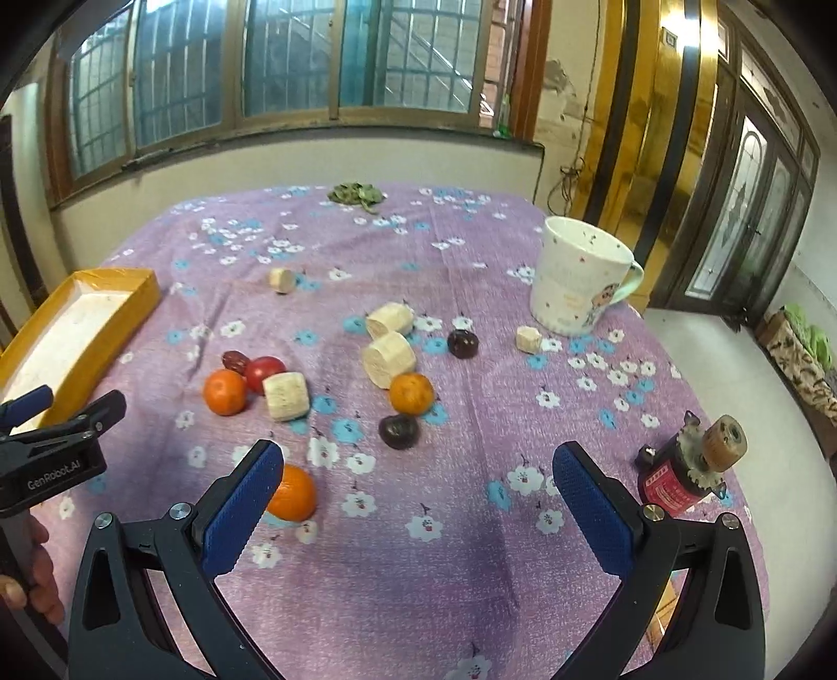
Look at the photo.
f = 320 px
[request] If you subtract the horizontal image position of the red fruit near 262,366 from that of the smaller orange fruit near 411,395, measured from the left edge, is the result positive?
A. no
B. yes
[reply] B
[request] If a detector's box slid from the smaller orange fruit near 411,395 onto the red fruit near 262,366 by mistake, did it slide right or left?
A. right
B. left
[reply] B
